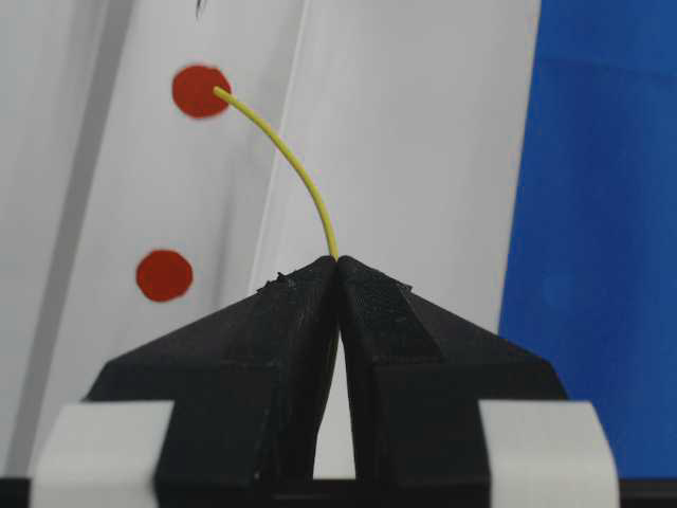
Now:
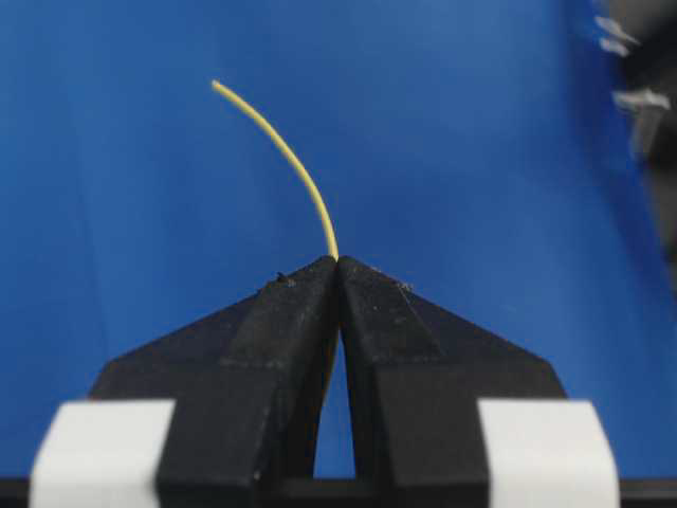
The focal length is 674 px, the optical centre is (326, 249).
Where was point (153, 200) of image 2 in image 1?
out of view
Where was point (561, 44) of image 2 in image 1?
out of view
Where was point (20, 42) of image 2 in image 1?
[631, 205]
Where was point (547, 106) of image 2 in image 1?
out of view
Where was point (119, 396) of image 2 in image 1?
on the gripper
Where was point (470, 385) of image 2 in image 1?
on the gripper
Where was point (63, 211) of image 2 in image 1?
[634, 401]
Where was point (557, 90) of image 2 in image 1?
out of view
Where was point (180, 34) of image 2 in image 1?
out of view
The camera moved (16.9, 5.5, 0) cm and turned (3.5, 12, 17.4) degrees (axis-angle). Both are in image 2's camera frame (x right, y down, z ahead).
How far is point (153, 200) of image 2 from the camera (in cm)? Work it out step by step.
Same point in image 1: out of view, so can't triangulate
Depth ≈ 25.7 cm
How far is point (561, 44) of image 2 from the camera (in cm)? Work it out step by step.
Same point in image 1: out of view, so can't triangulate
Depth ≈ 30.5 cm
